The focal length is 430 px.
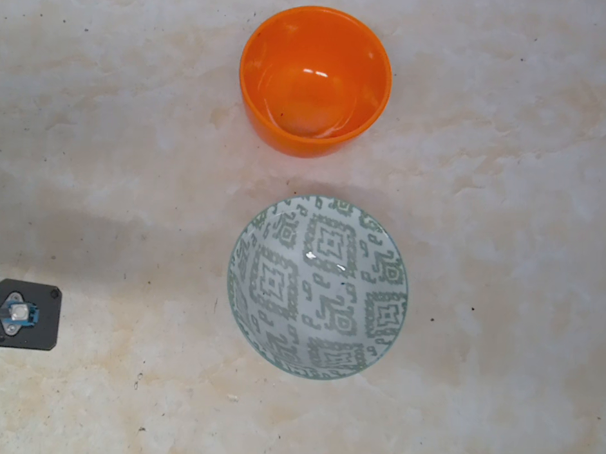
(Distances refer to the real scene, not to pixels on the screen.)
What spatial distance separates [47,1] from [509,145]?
41.2 centimetres

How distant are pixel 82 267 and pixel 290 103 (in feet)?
0.682

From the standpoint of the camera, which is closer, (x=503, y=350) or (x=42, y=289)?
(x=42, y=289)

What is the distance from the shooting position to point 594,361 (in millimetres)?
371

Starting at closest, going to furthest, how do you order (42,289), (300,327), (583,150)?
(42,289) → (300,327) → (583,150)

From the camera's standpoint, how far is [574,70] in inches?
18.01

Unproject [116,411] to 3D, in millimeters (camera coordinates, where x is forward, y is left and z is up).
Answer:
(276, 131, -123)

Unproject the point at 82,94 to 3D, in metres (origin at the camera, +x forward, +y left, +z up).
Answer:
(0.351, 0.187, 0.106)

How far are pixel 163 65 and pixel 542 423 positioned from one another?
1.273 ft

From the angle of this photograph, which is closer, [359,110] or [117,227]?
[117,227]

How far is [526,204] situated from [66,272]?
0.364 meters

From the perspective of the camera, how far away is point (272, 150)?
371mm

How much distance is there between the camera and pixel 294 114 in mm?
378

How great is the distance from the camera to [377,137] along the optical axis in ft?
1.296

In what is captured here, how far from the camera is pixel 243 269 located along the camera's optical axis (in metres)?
0.289

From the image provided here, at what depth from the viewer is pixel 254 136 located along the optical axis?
37.2 centimetres

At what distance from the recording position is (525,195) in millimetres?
406

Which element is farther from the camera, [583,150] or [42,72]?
[583,150]

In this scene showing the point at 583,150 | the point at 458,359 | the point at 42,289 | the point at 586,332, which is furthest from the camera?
the point at 583,150

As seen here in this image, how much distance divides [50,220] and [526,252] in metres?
0.370

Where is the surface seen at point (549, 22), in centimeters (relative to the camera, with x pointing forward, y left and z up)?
(47.1, -19.9, 15.9)

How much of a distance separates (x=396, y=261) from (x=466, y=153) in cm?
14.4

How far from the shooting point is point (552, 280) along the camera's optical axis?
1.266ft
